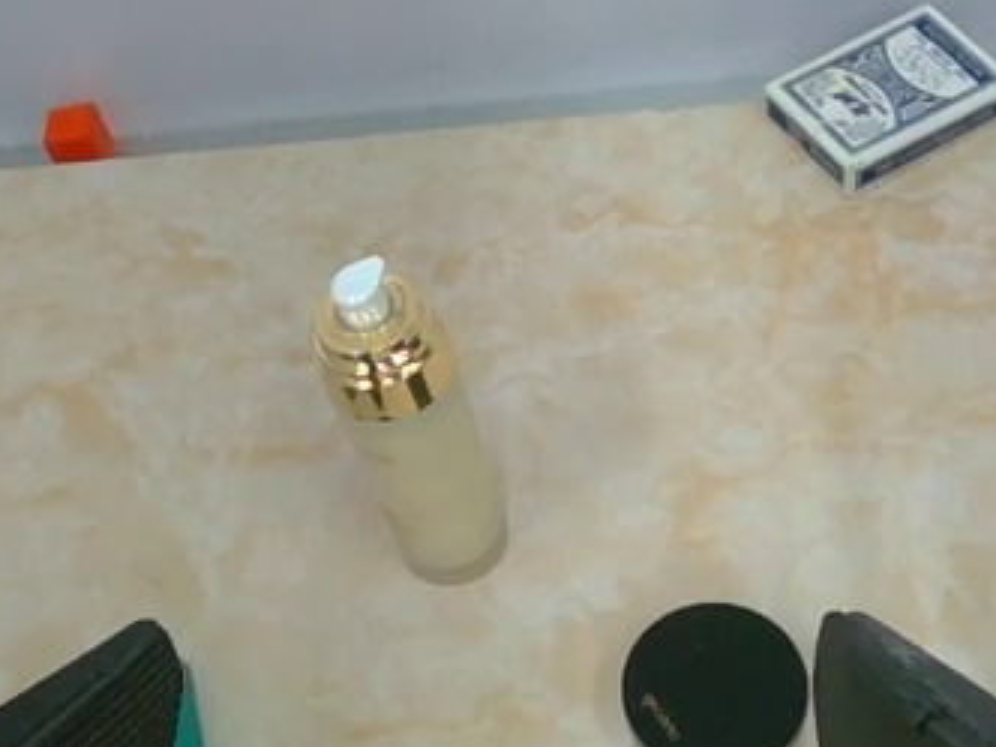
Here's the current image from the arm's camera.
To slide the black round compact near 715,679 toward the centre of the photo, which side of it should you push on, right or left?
right
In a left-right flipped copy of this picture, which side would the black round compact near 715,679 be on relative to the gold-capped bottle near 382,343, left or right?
left
